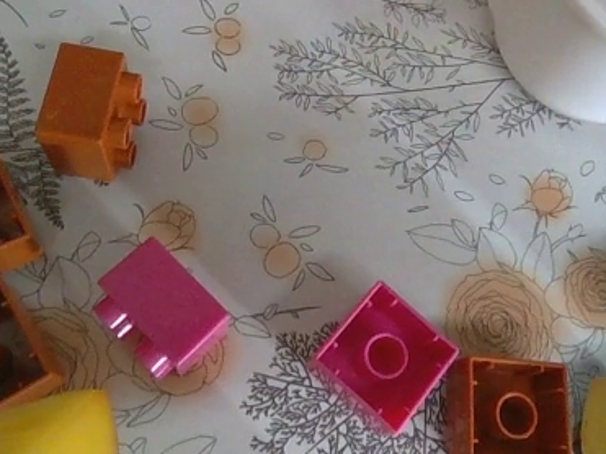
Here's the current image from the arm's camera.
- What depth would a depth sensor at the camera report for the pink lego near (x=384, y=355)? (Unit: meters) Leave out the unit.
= 0.189
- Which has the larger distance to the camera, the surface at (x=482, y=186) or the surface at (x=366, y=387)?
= surface at (x=482, y=186)
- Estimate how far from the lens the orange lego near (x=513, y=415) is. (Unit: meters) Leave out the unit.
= 0.192
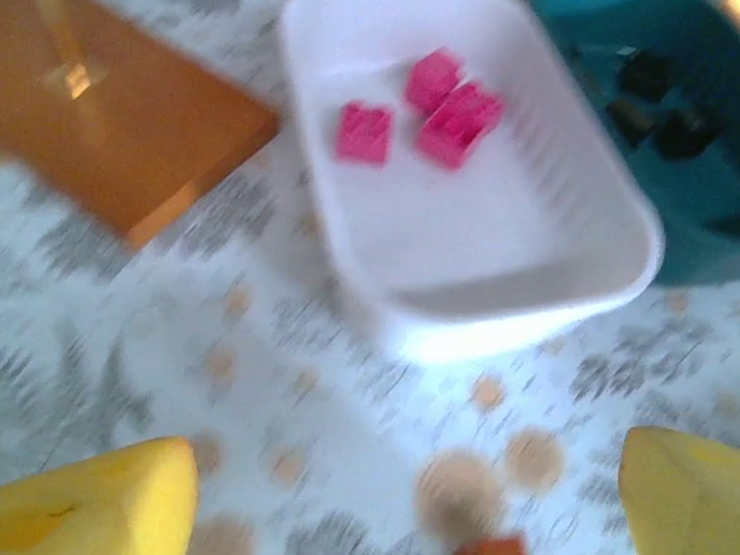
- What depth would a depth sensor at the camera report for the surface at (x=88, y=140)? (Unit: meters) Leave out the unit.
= 0.315
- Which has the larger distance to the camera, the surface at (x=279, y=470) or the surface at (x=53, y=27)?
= surface at (x=53, y=27)
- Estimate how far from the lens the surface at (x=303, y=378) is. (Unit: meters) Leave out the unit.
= 0.279
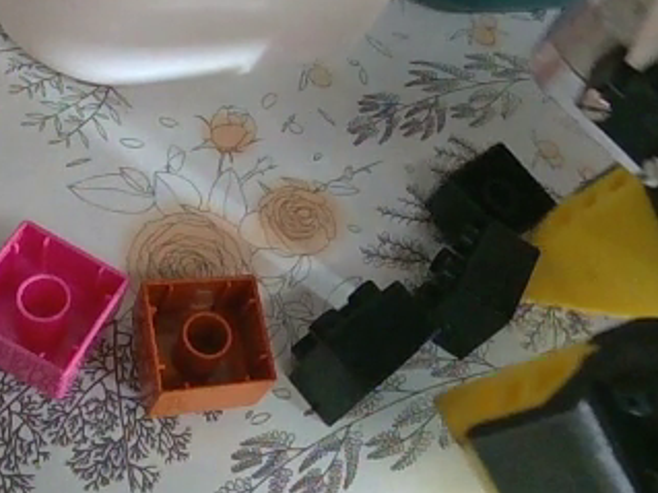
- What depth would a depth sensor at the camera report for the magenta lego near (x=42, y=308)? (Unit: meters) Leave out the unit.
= 0.209
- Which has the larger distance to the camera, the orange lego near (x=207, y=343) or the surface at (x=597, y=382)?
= orange lego near (x=207, y=343)
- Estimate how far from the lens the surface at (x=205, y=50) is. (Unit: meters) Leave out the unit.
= 0.255
